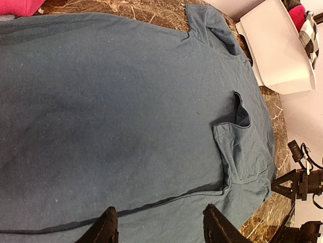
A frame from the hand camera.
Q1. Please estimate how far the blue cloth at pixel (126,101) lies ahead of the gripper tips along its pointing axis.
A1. Approximately 4.9 in

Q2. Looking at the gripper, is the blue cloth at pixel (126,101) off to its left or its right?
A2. Left

